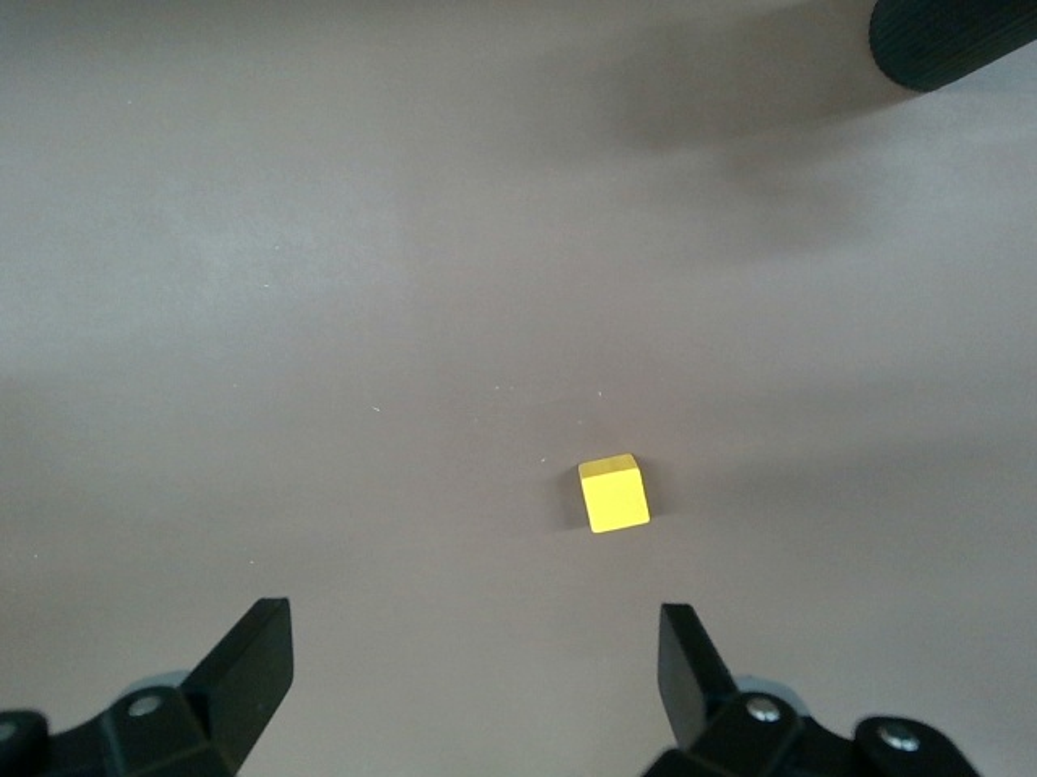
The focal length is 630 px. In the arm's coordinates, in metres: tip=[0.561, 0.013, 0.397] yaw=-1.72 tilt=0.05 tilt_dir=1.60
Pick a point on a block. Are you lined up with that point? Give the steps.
Block: at (614, 492)
Spot straight below the gripper: (526, 402)
Offset right in the image ≈ 0.073 m
Offset up in the image ≈ -0.070 m
Image right, in the arm's axes = (cos(yaw), sin(yaw)) = (cos(-1.72), sin(-1.72)) = (-0.149, -0.989)
Image up, in the arm's axes = (-sin(yaw), cos(yaw)) = (0.989, -0.149)
Move = offset right × image right + offset up × image up = 0.073 × (-0.149, -0.989) + (-0.070) × (0.989, -0.149) = (-0.080, -0.062) m
Target = tip + move = (0.561, 0.013) + (-0.080, -0.062) = (0.481, -0.049) m
Distance to move = √((-0.080)² + (-0.062)²) = 0.101 m
Lined up (within 0.02 m)? 0.101 ≥ 0.02, so no
